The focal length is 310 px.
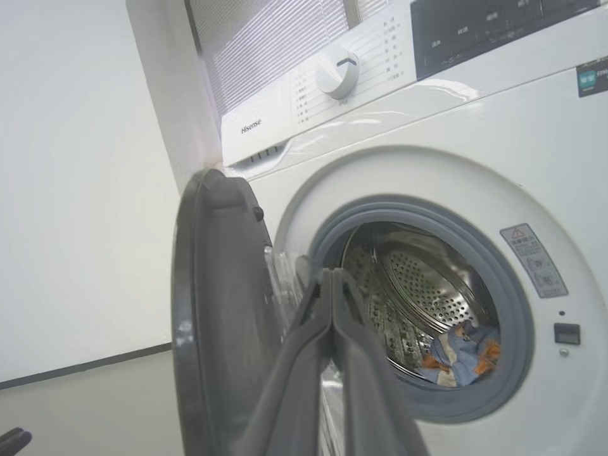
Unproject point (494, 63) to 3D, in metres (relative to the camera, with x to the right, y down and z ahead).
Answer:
(0.173, -0.150, 0.264)

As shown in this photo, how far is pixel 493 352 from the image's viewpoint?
44.6 cm

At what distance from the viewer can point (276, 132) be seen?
18.38 inches

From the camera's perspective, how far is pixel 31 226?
1194 mm

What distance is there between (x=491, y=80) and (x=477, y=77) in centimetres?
1.4

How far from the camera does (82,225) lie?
126.0 centimetres

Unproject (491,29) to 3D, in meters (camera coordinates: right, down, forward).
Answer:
(0.169, -0.180, 0.261)

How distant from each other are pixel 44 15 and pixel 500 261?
1.655 meters

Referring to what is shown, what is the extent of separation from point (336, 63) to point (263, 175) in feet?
0.672

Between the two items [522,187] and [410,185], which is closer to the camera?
[522,187]

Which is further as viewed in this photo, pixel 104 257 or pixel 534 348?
pixel 104 257

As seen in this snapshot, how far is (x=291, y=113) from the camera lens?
1.448 feet

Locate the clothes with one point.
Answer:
[465,351]

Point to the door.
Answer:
(215, 304)

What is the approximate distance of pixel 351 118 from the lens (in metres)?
0.375

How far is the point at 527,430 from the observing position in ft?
1.096

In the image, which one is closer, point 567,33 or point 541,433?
point 567,33

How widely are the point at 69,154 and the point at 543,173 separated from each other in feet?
4.844

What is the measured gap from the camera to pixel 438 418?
416 mm
